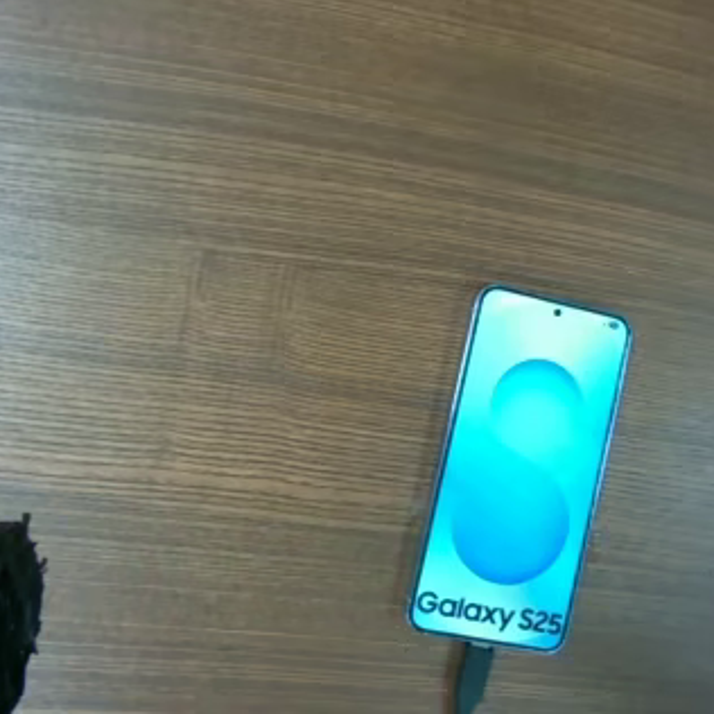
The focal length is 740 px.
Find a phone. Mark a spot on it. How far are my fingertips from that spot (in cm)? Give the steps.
Where the fingertips would meet: pixel (387, 569), depth ≈ 9.5 cm
Phone: pixel (545, 353), depth ≈ 31.1 cm
Ahead = object depth - fingertip depth = 31.1 - 9.5 = 21.6 cm
Right of the fingertips ≈ 6.5 cm
Down from the fingertips ≈ -1.5 cm
Total distance = sqrt(ahead^2 + right^2 + down^2) = sqrt(21.6^2 + 6.5^2 + (-1.5)^2) = 22.6 cm
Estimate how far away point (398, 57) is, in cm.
31.1
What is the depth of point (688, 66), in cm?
33.6
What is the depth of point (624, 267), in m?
0.328
